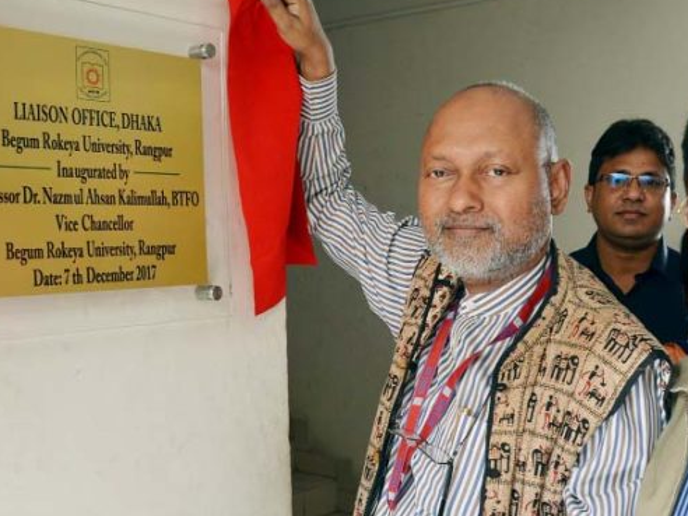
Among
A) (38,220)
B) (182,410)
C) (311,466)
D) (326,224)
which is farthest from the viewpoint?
(311,466)

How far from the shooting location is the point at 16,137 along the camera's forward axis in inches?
52.3

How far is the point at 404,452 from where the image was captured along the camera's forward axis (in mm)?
1584

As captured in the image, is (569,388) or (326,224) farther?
(326,224)

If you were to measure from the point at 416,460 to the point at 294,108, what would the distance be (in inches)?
26.2

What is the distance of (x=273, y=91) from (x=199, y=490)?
0.71 metres

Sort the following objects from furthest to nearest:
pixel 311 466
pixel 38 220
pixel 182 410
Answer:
pixel 311 466, pixel 182 410, pixel 38 220

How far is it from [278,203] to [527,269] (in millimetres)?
453

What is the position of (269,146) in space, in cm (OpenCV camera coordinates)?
(-13, -20, 170)

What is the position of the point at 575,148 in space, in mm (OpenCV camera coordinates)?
(1041, -490, 4221)

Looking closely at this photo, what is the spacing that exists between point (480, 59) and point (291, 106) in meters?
2.86

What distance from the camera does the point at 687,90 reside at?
3.89 m

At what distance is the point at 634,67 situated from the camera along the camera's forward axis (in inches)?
159

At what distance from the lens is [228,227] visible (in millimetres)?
1669

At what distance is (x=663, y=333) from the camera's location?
242cm

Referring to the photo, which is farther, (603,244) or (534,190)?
(603,244)

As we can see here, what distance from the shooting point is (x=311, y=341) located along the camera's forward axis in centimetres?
495

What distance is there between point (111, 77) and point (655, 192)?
1.60 m

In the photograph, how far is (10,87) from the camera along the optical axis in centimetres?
133

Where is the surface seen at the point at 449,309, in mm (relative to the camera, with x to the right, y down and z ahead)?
(195, 95, 1731)

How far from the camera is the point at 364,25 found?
4774 mm

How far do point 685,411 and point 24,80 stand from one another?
1.03 meters

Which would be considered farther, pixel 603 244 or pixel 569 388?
pixel 603 244
